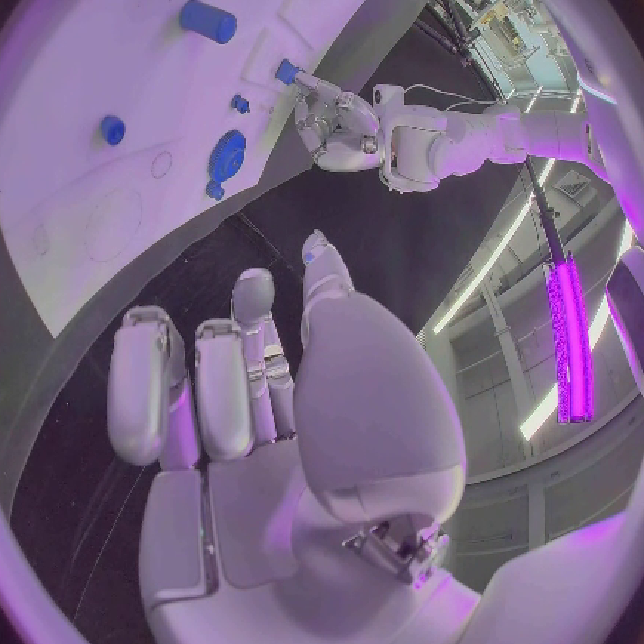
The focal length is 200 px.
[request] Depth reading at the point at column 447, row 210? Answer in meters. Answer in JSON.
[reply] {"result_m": 1.007}
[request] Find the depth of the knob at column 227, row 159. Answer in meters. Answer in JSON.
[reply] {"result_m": 0.197}
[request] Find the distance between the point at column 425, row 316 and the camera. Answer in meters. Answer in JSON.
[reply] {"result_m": 1.287}
